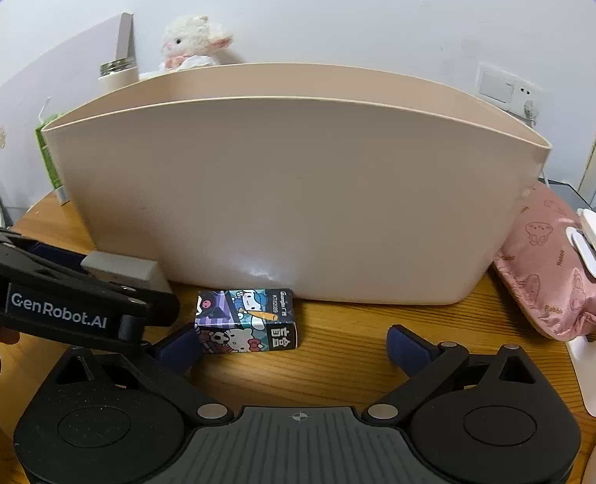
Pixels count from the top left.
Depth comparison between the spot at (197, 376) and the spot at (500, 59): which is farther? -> The spot at (500, 59).
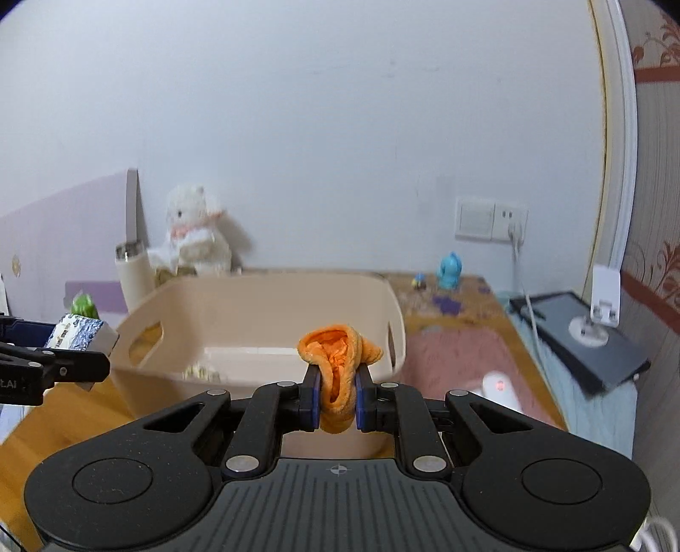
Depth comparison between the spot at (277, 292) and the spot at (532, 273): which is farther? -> The spot at (532, 273).
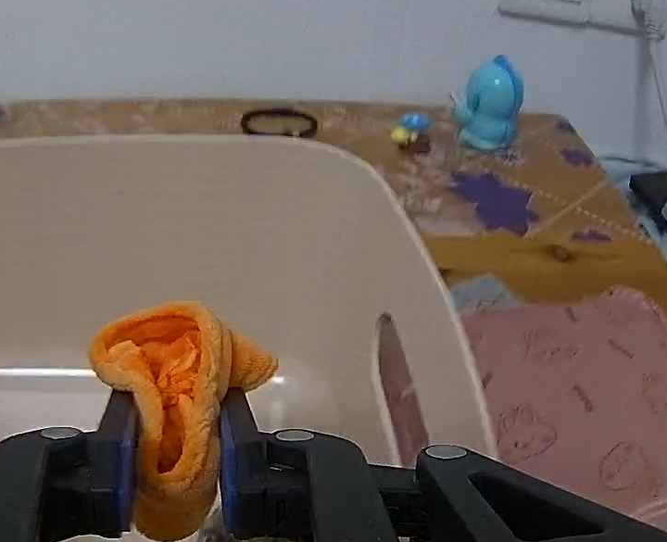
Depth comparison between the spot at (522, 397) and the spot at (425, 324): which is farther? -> The spot at (522, 397).
